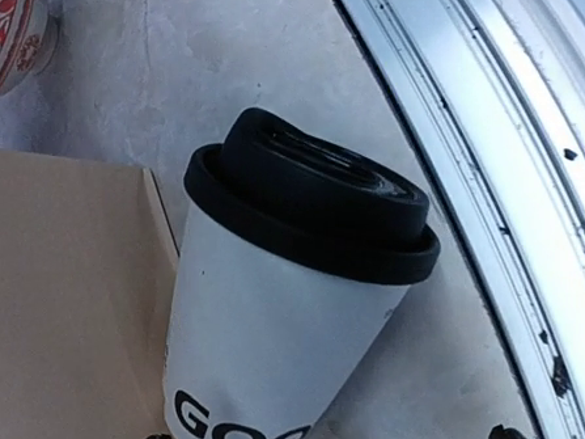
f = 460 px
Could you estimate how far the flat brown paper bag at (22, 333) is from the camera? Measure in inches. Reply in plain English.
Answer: The flat brown paper bag at (22, 333) lies at roughly 5.7 inches from the camera.
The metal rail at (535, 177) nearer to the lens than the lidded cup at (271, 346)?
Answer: Nope
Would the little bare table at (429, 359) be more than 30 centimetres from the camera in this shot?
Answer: Nope
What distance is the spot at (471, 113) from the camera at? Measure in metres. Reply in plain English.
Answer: The distance from the camera to the spot at (471, 113) is 0.176 metres.
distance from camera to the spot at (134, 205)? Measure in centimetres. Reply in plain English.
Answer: Relative to the camera, the spot at (134, 205) sits at a depth of 23.2 centimetres.
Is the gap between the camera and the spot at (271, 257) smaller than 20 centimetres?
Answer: Yep
